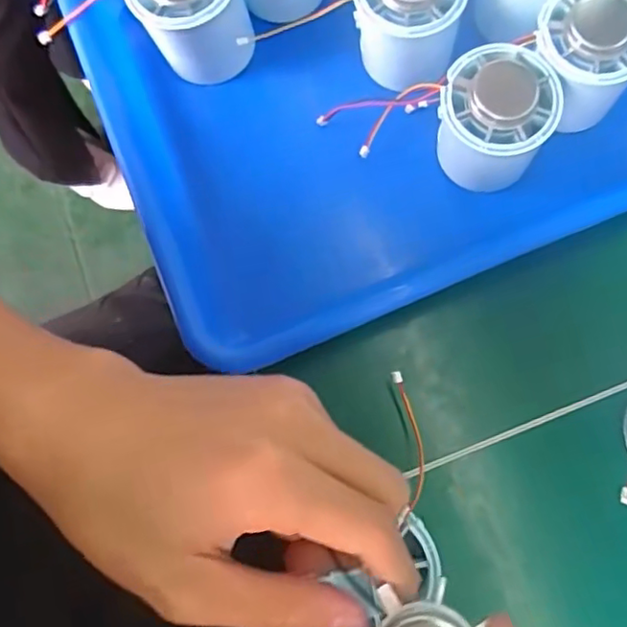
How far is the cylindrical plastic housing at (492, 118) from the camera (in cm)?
30.1
